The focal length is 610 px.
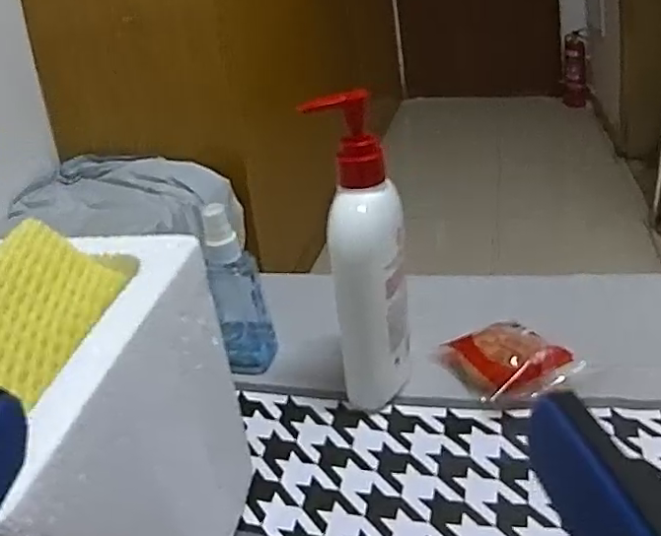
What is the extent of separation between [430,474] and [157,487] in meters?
0.175

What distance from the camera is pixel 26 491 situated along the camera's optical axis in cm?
14.5

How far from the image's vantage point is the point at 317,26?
6.775 feet

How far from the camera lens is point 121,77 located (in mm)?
1447

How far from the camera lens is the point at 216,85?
54.98 inches

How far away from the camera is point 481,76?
364.8 centimetres

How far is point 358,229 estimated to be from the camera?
333 mm

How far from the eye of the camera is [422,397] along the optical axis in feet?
1.300

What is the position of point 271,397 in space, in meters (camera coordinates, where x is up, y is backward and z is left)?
(-0.091, -0.415, 0.040)

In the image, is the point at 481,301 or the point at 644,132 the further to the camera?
the point at 644,132

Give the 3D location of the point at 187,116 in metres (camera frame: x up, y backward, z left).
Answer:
(0.380, -1.461, 0.357)

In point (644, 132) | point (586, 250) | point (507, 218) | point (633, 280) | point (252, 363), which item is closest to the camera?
point (252, 363)

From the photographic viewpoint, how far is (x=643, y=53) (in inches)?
91.00

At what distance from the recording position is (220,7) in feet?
4.371

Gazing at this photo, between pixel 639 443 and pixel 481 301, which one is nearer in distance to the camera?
pixel 639 443

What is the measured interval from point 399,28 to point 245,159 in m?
2.540

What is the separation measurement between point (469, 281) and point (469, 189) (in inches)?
82.35

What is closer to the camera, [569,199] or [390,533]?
[390,533]

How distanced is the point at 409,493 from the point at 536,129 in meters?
3.060

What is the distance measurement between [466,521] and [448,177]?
2438 millimetres

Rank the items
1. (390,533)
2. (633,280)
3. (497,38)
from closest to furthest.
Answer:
1. (390,533)
2. (633,280)
3. (497,38)

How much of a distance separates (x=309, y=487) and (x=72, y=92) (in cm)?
149.0

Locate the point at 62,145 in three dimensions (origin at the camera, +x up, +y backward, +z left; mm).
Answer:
(351, -1611, 776)
